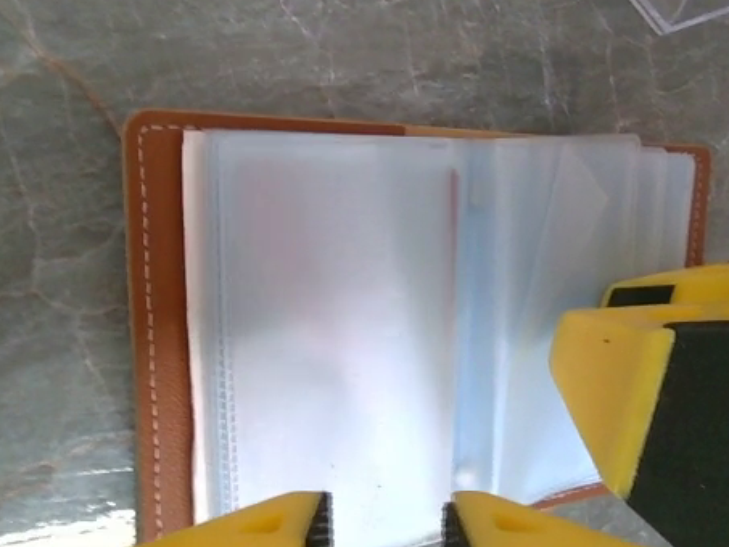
<question>In the actual world, the card holder at pixel x=161, y=383 is how far from point x=213, y=49, in meters?</question>
<answer>Going straight from the card holder at pixel x=161, y=383 to point x=213, y=49 covers 0.067 m.</answer>
<question>how far away is the card holder at pixel x=161, y=383 from the camera in this shot
Use meters.</question>
<answer>The card holder at pixel x=161, y=383 appears at a camera distance of 0.127 m.</answer>
<question>Which is closest to the camera between point x=127, y=312 and point x=649, y=61?</question>
<answer>For point x=127, y=312 versus point x=649, y=61, closer to the camera is point x=127, y=312.</answer>
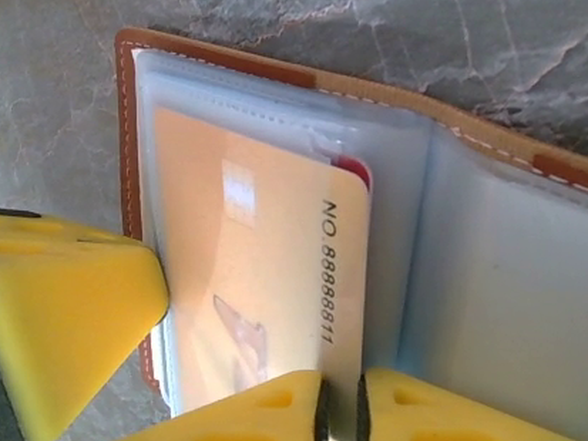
<question>In the actual world, the red card at pixel x=355, y=172 is how far from point x=322, y=87, in meters?</question>
<answer>Going straight from the red card at pixel x=355, y=172 to point x=322, y=87 covers 0.025 m.</answer>
<question>how far away is the red card at pixel x=355, y=172 from the camera in this shot
Use meters.</question>
<answer>The red card at pixel x=355, y=172 appears at a camera distance of 0.075 m.</answer>
<question>Which is closest to the camera between point x=10, y=103 and point x=322, y=87?</question>
<answer>For point x=10, y=103 versus point x=322, y=87, closer to the camera is point x=322, y=87.</answer>
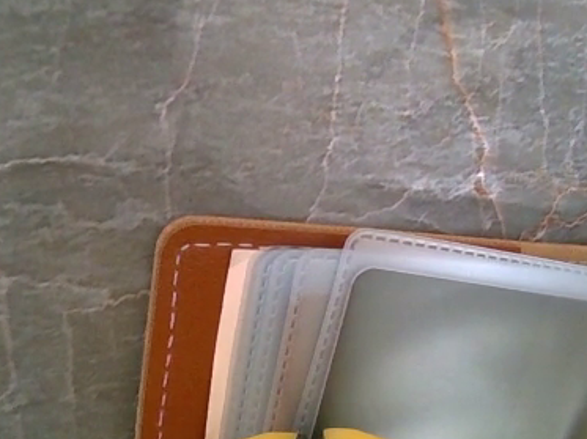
<question>In the actual world, point x=548, y=227 is how far from the grey-blue pocket leaf at pixel x=465, y=368, in meters?</question>
<answer>Going straight from point x=548, y=227 to the grey-blue pocket leaf at pixel x=465, y=368 covers 0.030 m.</answer>
<question>how far away is the grey-blue pocket leaf at pixel x=465, y=368 from the camera in this shot
Use meters.</question>
<answer>The grey-blue pocket leaf at pixel x=465, y=368 appears at a camera distance of 0.097 m.</answer>
<question>Which is closest to the camera between the leather cover at pixel x=181, y=337 and point x=548, y=227?</question>
<answer>For the leather cover at pixel x=181, y=337 versus point x=548, y=227, closer to the camera is the leather cover at pixel x=181, y=337.</answer>
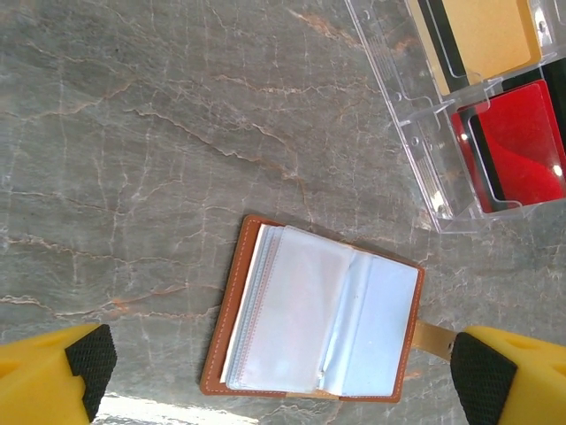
<question>In the actual world, the bright red card at pixel x=517, y=142 is how far from the flat tan card at pixel x=486, y=35, in meters?</question>
<answer>Going straight from the bright red card at pixel x=517, y=142 to the flat tan card at pixel x=486, y=35 covers 0.076 m.</answer>
<question>how far away is the bright red card at pixel x=517, y=142 from the camera in this shot
Use meters.</question>
<answer>The bright red card at pixel x=517, y=142 appears at a camera distance of 0.244 m.</answer>
<question>Which is closest to the camera between point x=173, y=120 and the flat tan card at pixel x=486, y=35?</question>
<answer>For point x=173, y=120 versus the flat tan card at pixel x=486, y=35, closer to the camera is point x=173, y=120.</answer>
